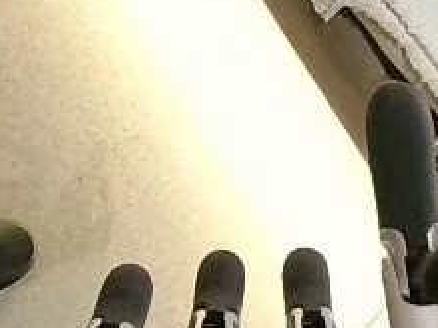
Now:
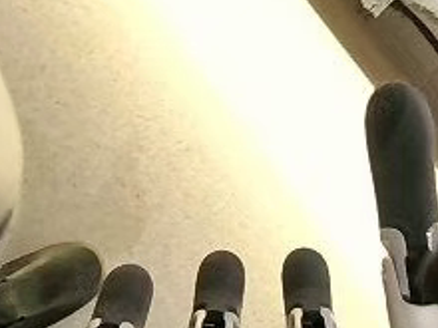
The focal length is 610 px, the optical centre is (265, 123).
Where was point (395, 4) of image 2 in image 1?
[343, 11]
